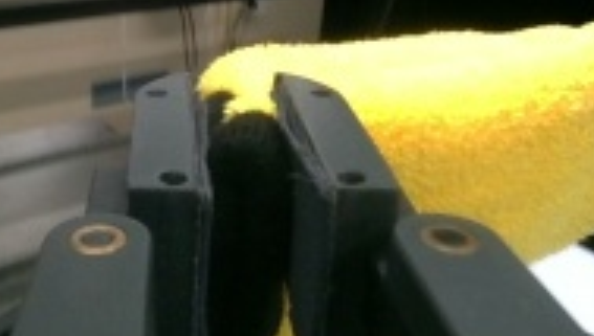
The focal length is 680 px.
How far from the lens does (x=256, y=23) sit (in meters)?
1.714

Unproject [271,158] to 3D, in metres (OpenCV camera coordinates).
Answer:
(-0.003, -0.001, 0.088)

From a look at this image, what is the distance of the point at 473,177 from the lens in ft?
0.435

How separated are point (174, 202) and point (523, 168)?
3.61 inches

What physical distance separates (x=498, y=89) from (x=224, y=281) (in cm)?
7.2

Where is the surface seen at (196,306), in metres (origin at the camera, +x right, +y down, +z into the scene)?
(-0.012, 0.016, 0.082)

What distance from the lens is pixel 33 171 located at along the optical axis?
1.932m

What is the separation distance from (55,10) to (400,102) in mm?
1049

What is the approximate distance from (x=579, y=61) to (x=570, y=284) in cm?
58.2

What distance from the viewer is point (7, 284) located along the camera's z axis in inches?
58.74

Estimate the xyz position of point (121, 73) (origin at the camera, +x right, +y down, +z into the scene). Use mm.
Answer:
(-417, -222, 1570)

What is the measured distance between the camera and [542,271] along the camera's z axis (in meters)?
0.707

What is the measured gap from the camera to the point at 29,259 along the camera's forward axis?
158.5 cm

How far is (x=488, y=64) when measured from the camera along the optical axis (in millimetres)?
144

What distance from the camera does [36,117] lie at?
146.4 cm

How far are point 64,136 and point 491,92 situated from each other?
2.157 metres

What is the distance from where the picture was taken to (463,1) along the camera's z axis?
164.8 cm

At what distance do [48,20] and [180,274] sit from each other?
42.31 inches
